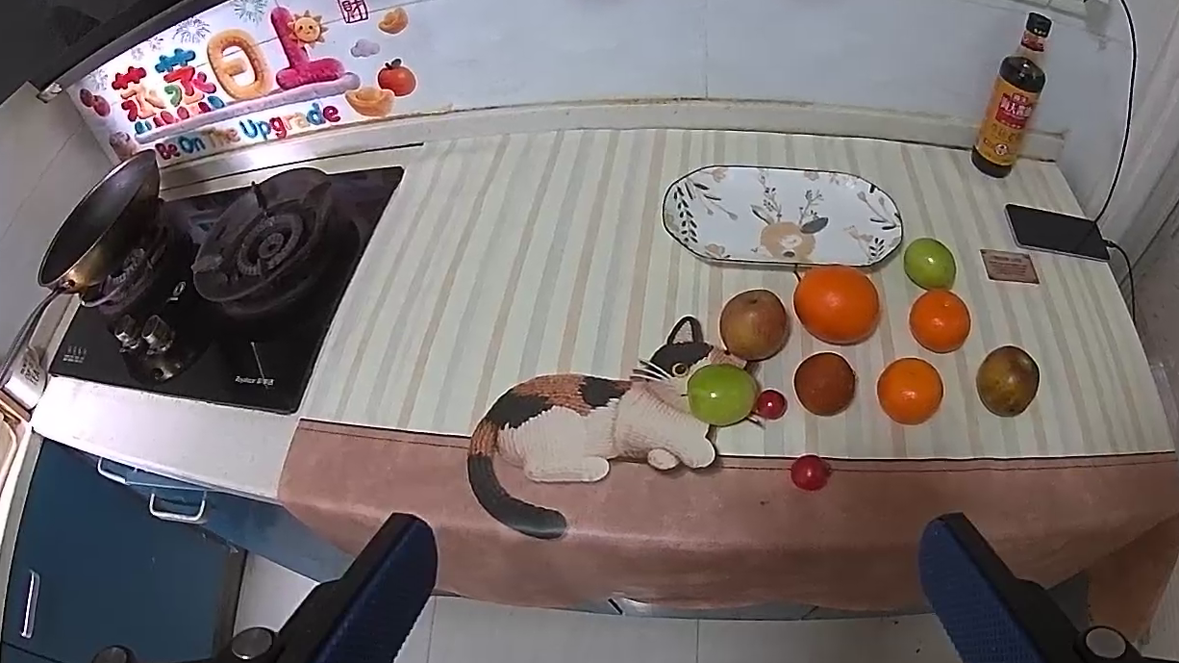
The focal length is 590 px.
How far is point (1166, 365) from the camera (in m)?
0.618
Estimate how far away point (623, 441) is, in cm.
53.6
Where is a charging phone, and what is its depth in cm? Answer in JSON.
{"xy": [1055, 232], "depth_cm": 66.1}
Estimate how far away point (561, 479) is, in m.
0.516
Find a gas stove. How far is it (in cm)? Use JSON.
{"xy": [218, 278], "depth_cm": 63.0}
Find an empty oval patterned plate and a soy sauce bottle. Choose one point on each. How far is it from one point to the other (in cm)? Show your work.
Empty oval patterned plate: at (718, 244), depth ~ 65.5 cm
Soy sauce bottle: at (1009, 100), depth ~ 62.7 cm
Difference in the image plane ~ 43.5 cm
Depth difference = 65.5 - 62.7 = 2.8 cm
Total distance = sqrt(difference in the image plane**2 + depth difference**2) = sqrt(43.5**2 + 2.8**2) = 43.6 cm
